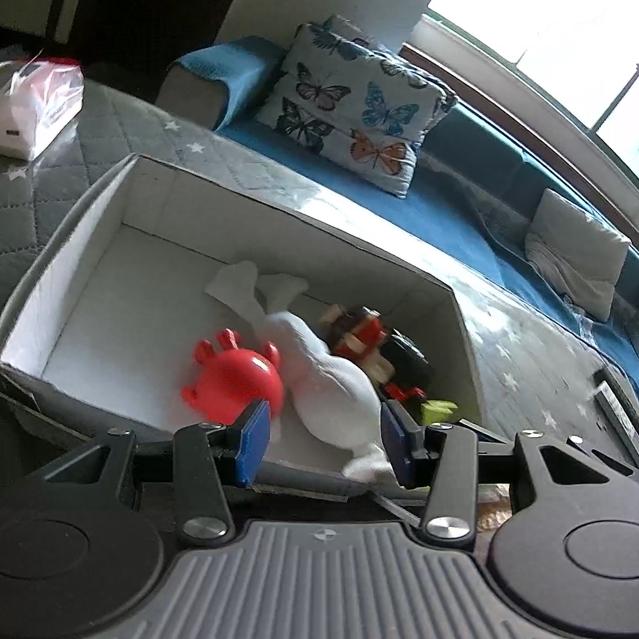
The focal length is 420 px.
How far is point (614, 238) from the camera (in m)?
1.672
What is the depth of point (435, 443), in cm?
10.7
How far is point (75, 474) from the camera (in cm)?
7.3
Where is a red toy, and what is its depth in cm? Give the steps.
Location: (235, 375)
Endpoints: (202, 369), (283, 394)
Size in pixels = sqrt((283 - 202)**2 + (394 - 369)**2) = 85 px
Real size ~ 4.7 cm
Distance from the camera = focal length * real size / size in pixels = 420 * 4.7 / 85 = 23.2 cm
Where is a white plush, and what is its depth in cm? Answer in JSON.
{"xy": [334, 398], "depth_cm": 23.6}
